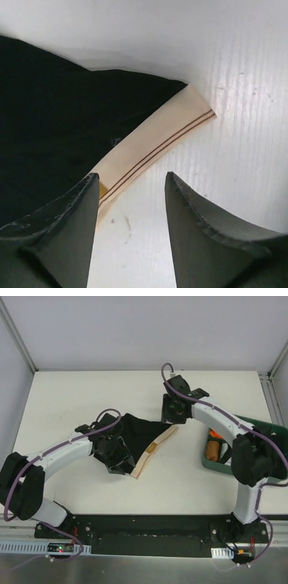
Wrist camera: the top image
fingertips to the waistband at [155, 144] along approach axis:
66 mm
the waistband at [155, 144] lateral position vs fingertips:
23 mm right
